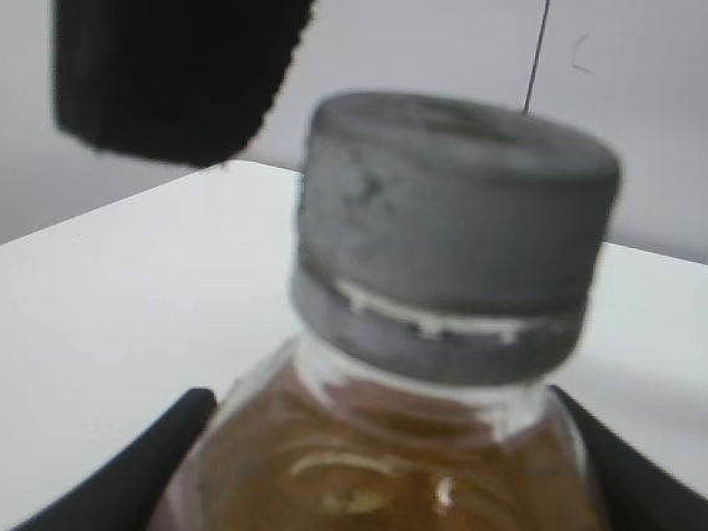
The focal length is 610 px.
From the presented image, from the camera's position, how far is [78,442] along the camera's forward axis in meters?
0.285

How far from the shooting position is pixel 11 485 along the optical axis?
0.841ft

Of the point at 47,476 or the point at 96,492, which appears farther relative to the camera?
the point at 47,476

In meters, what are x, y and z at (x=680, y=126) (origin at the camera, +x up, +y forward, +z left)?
(0.124, 0.543, -0.291)

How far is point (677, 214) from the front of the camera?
0.573m

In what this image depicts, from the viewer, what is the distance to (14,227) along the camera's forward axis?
591 millimetres

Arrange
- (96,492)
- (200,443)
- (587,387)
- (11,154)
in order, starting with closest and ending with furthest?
(96,492)
(200,443)
(587,387)
(11,154)

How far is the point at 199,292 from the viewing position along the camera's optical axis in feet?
1.396

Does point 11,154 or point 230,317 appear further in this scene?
point 11,154

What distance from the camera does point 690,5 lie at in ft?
1.655

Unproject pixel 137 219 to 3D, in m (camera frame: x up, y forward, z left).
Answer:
(0.040, 0.525, 0.186)

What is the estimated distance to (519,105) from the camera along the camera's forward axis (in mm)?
593

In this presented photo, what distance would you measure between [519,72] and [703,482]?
1.327ft

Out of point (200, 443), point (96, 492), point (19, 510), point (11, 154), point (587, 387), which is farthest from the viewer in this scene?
point (11, 154)

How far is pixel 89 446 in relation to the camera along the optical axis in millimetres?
283

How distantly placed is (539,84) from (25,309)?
1.546 ft

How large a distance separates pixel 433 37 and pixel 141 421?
1.517 feet

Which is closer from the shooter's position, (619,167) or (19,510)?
(19,510)

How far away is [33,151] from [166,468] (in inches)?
22.73

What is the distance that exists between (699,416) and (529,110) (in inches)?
13.43

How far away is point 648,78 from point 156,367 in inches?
18.69

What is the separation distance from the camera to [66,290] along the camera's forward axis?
407 millimetres

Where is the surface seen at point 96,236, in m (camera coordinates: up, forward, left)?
(0.023, 0.488, 0.205)
